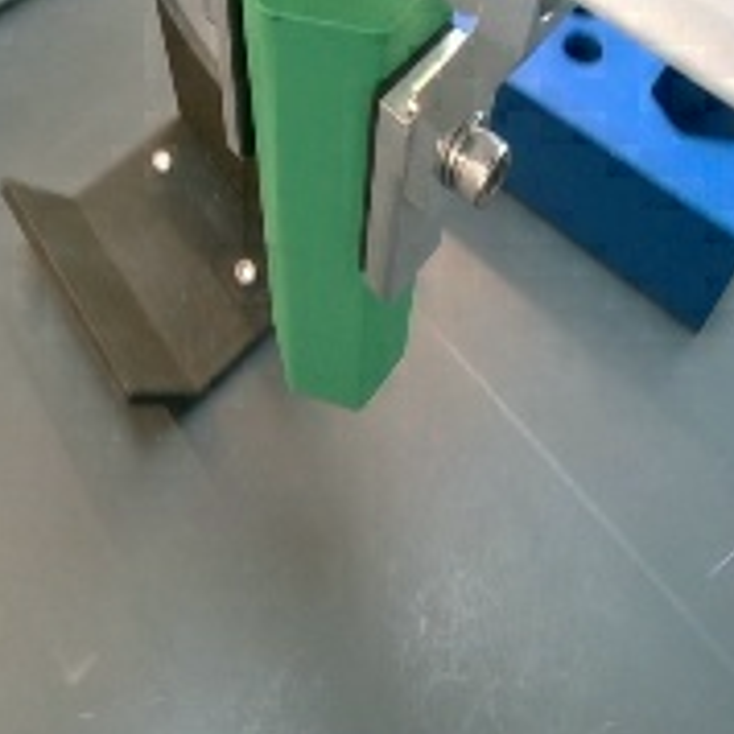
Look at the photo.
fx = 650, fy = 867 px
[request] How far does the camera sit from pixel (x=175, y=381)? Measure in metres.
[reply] Around 0.276 metres
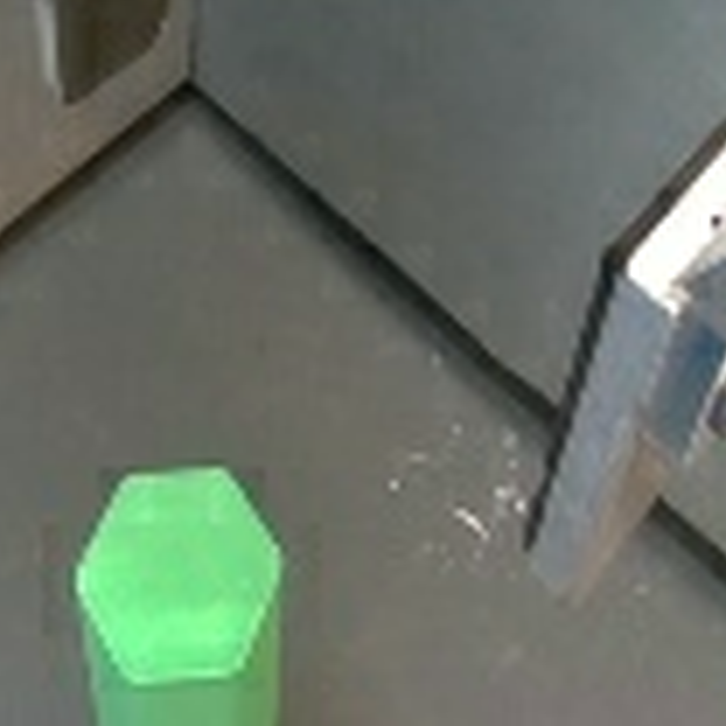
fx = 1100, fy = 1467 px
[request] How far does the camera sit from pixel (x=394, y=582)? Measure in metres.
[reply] Around 0.333 metres
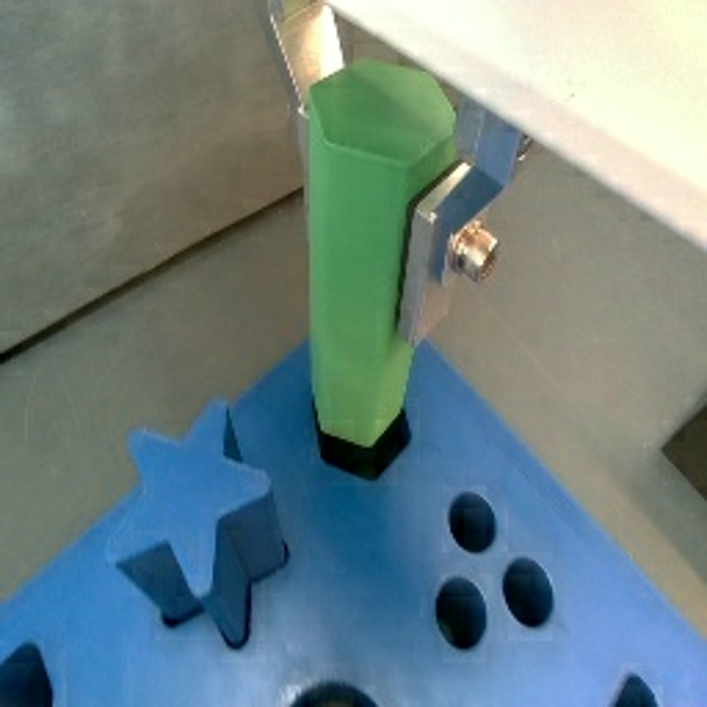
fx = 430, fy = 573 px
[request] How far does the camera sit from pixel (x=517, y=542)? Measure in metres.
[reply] Around 0.166 metres
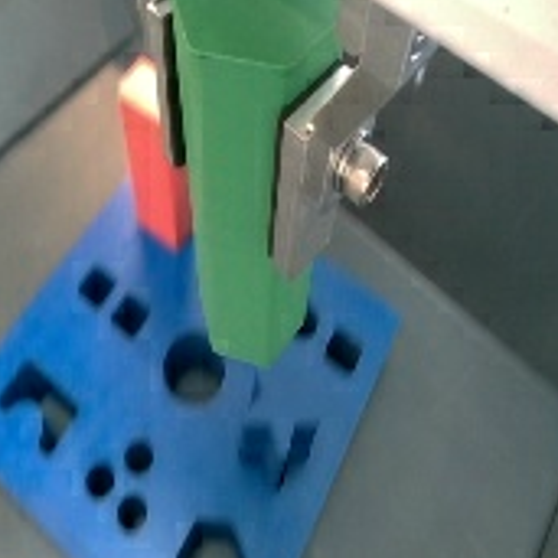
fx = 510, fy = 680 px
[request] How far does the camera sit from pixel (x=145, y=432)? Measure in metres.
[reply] Around 0.326 metres
